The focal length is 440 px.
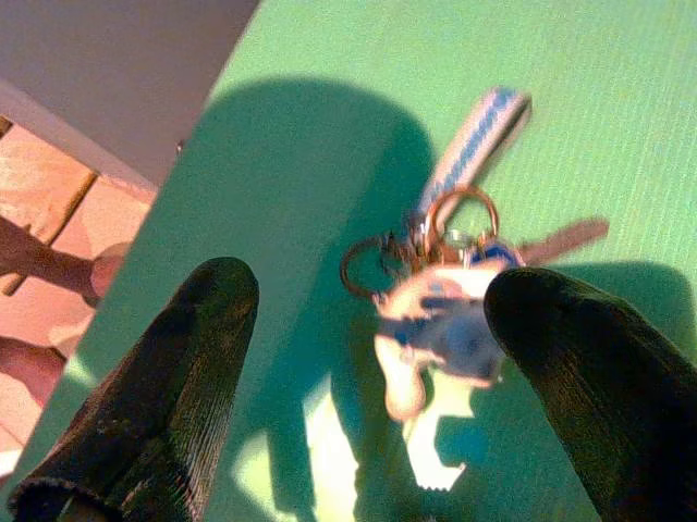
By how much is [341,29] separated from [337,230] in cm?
11.2

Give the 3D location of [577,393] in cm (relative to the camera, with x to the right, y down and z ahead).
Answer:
(3.9, 2.3, 7.5)

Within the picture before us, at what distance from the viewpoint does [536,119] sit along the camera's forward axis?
0.526 ft

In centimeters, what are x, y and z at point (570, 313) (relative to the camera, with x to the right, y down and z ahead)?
(3.9, 1.0, 7.8)

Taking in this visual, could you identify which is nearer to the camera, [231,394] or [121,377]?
[121,377]

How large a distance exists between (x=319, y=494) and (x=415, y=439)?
0.035 m

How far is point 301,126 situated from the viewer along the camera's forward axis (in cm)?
19.7

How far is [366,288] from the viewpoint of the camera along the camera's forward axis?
152mm

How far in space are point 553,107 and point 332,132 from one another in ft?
0.284

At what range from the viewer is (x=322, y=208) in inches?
6.85

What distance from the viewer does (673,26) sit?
16.0 centimetres

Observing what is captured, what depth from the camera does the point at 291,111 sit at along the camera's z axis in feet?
0.668

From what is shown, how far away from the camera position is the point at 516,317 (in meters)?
0.095

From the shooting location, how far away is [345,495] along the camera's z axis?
5.23 inches

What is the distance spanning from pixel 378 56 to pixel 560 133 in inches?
3.52

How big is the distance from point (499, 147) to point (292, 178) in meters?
0.083

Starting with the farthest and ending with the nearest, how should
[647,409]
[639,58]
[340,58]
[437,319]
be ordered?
1. [340,58]
2. [639,58]
3. [437,319]
4. [647,409]

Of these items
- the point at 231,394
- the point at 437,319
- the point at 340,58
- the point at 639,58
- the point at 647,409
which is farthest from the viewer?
the point at 340,58

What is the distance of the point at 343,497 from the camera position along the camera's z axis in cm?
13.3

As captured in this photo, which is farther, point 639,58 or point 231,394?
point 639,58

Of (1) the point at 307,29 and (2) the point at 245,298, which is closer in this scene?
(2) the point at 245,298

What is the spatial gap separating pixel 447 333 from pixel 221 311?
0.220ft

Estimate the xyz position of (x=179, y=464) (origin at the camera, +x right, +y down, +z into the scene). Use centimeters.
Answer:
(-2.4, 2.9, 6.1)
